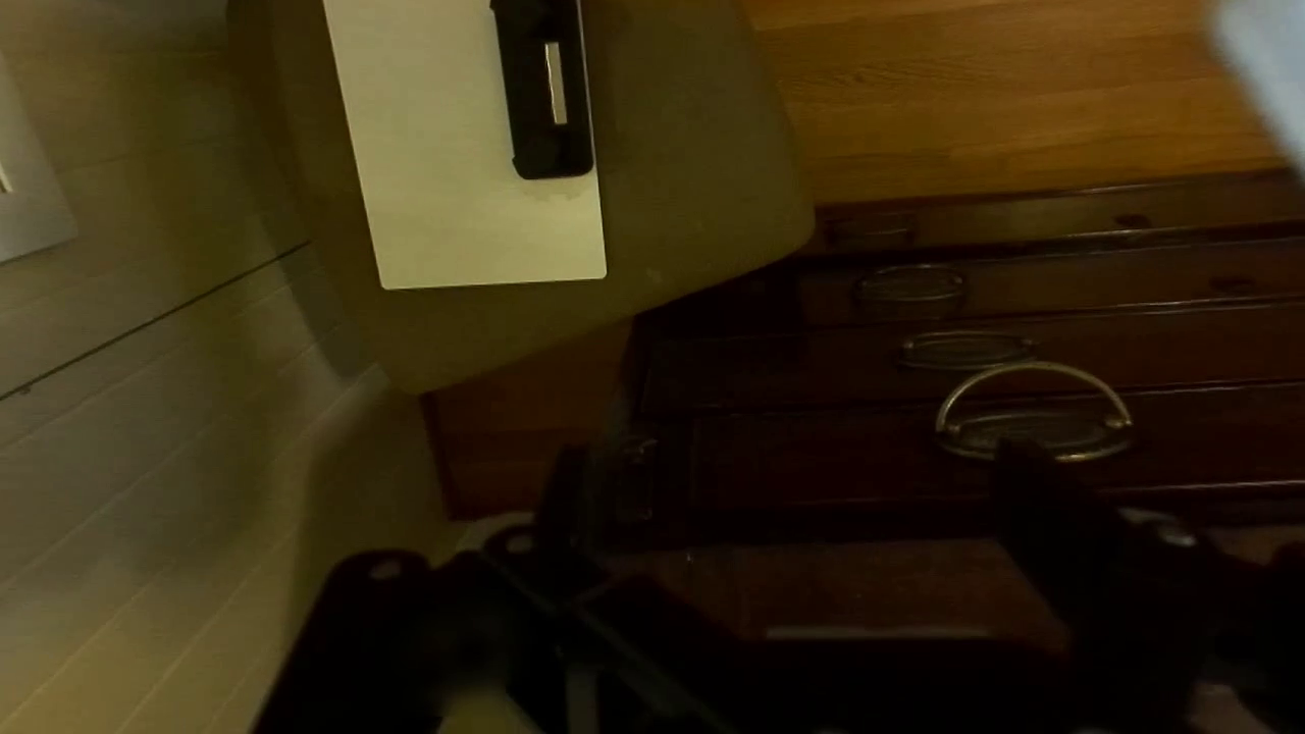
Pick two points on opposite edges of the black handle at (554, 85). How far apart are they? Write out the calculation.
Actual size ≈ 6.1 cm
Opposite edges: (505, 91), (586, 82)
Size in pixels = √((586 - 505)² + (91 - 82)²) = 81 px
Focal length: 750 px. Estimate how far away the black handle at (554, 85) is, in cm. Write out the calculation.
Distance from the camera = focal length · actual size / size in pixels = 750 · 6.1 / 81 = 56.5 cm
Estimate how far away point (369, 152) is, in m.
0.61
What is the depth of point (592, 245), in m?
0.62
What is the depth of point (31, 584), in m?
0.54
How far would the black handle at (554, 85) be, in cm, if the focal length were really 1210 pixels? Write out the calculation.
Distance from the camera = focal length · actual size / size in pixels = 1210 · 6.1 / 81 = 91.1 cm
